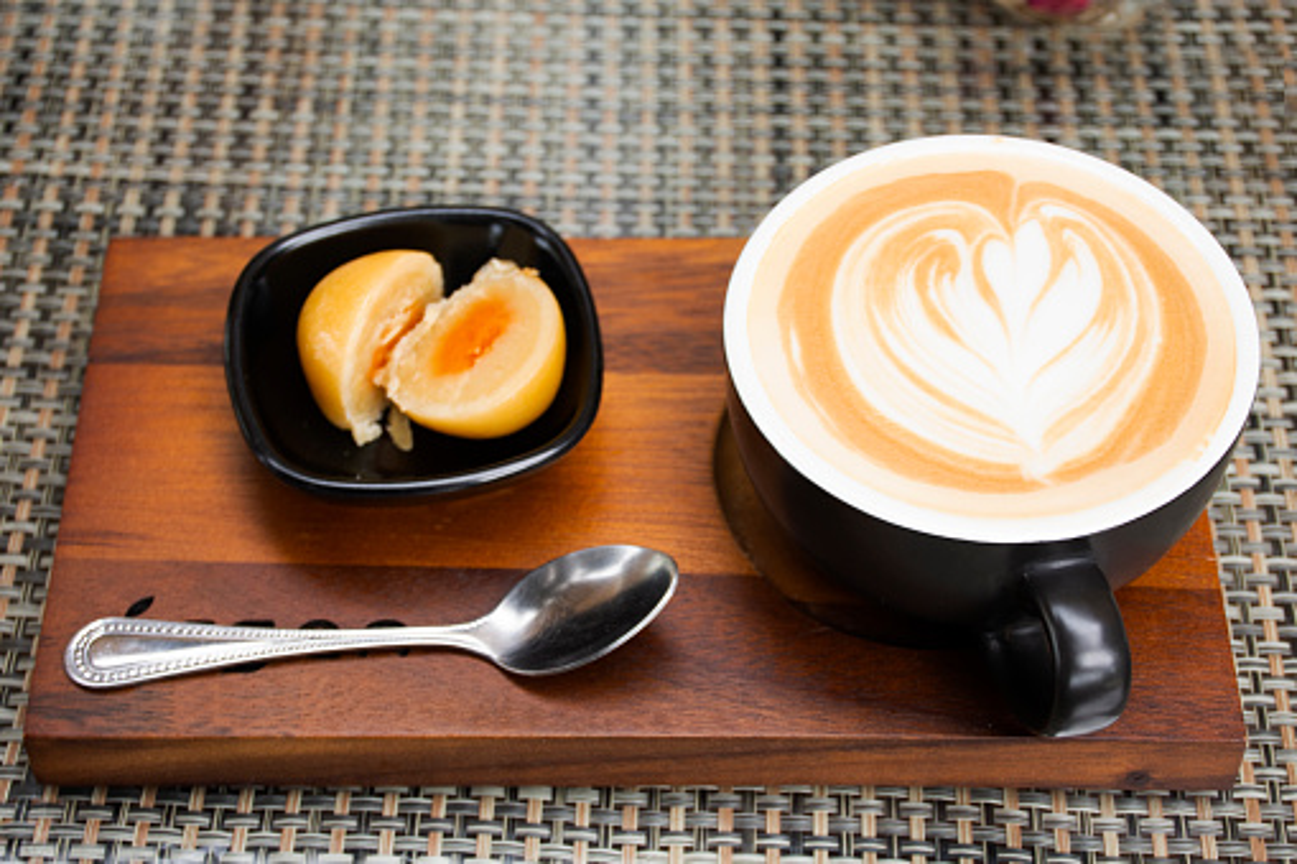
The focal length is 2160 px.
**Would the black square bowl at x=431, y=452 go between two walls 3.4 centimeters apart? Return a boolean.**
False

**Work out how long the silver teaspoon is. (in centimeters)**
Probably 13.0 centimeters.

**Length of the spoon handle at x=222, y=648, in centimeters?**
around 8.6 centimeters

